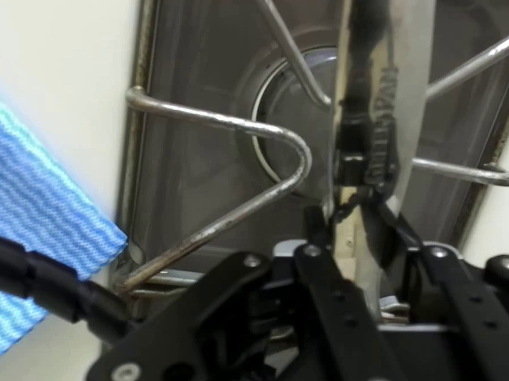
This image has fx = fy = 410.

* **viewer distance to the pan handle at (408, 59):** 13.4 centimeters
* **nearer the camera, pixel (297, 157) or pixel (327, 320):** Pixel (327, 320)
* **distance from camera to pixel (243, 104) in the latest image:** 23.5 centimeters
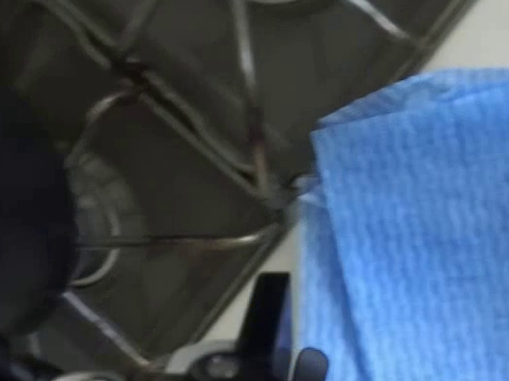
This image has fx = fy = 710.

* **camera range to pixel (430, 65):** 32.8 centimeters
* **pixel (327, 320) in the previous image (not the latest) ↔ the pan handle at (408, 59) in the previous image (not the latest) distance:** 9.2 centimeters
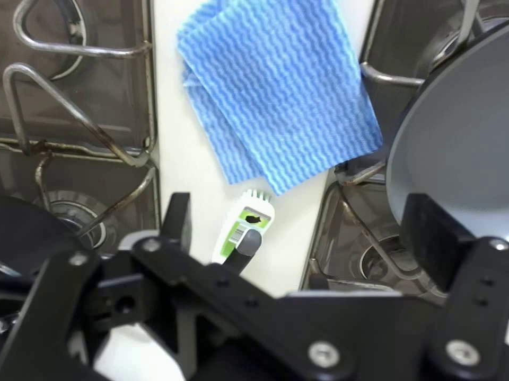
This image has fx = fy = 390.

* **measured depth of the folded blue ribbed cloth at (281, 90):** 33.2 centimeters
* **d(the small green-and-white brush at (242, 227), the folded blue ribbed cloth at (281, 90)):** 13.2 centimeters
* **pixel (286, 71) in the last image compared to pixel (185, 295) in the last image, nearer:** Pixel (185, 295) in the last image
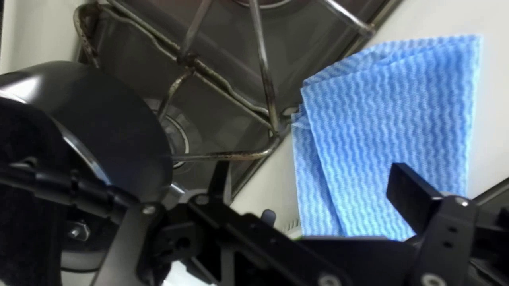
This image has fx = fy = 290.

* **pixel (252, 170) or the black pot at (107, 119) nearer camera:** The black pot at (107, 119)
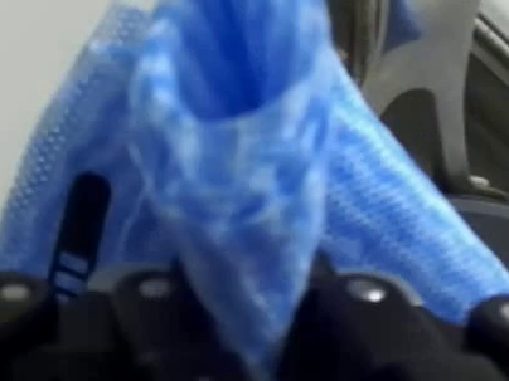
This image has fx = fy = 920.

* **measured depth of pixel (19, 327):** 11.2 centimeters
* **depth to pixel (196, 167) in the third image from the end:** 37.9 centimeters
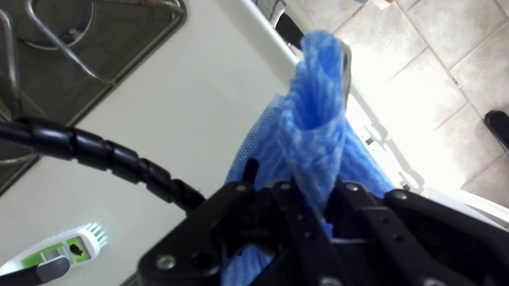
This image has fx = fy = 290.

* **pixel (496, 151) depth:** 131.5 centimeters
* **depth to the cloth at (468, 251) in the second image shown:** 33.0 centimeters
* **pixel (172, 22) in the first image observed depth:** 21.0 centimeters
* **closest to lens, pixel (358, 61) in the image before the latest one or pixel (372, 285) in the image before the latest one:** Pixel (372, 285) in the image before the latest one
